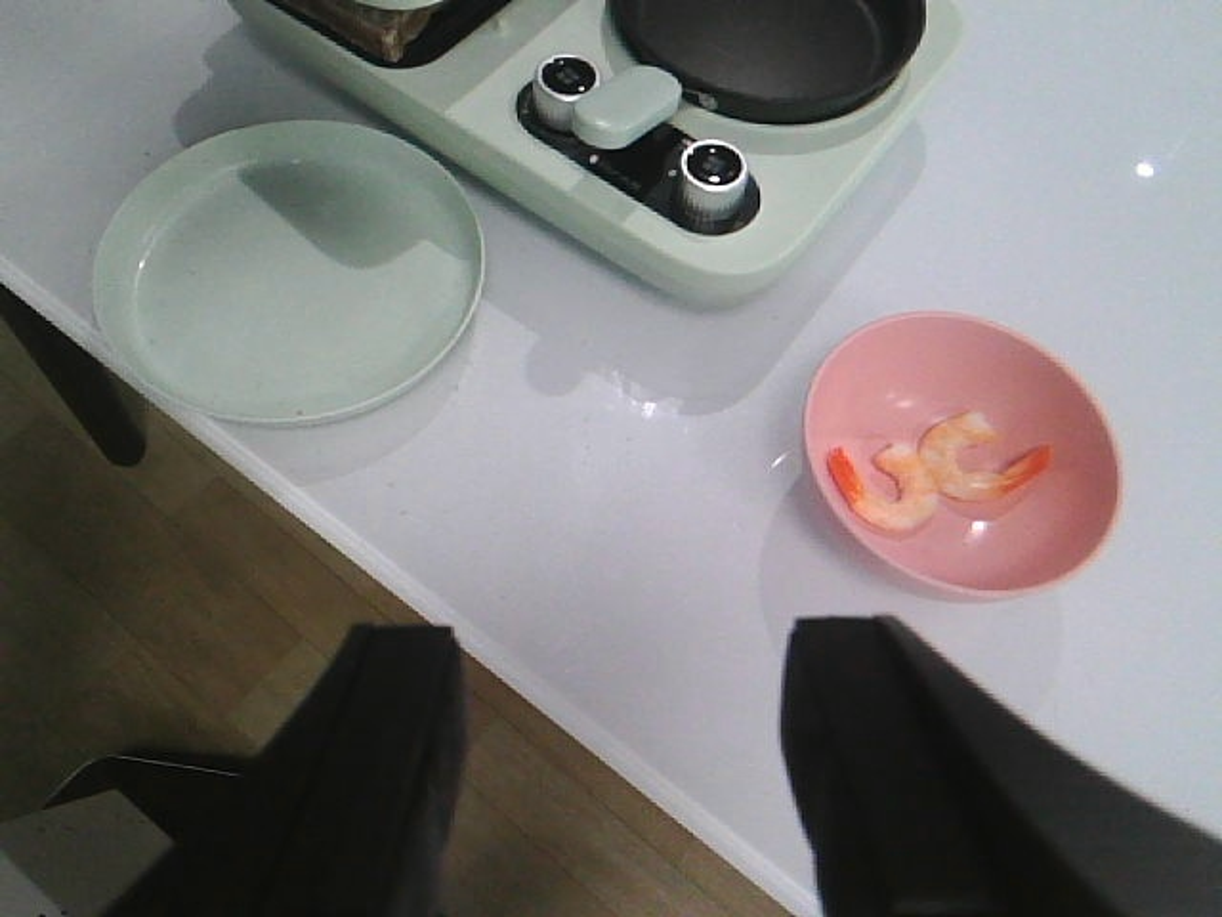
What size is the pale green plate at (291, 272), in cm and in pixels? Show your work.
True size ~ 18.2 cm
Edge pixels: (94, 273), (482, 273)
Apparent size = 482 - 94 = 388 px
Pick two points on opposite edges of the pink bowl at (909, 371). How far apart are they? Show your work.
True size ~ 13.0 cm
Edge pixels: (846, 339), (1076, 568)
Apparent size = sqrt((1076 - 846)**2 + (568 - 339)**2) = 325 px
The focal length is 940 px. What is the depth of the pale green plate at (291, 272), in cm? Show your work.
Distance from the camera = focal length * true size / apparent size = 940 * 18.2 / 388 = 44.1 cm
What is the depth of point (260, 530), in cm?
120.7
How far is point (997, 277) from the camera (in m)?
0.513
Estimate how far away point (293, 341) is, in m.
0.455
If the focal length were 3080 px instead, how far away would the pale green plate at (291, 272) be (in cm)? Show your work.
Distance from the camera = focal length * true size / apparent size = 3080 * 18.2 / 388 = 144.5 cm
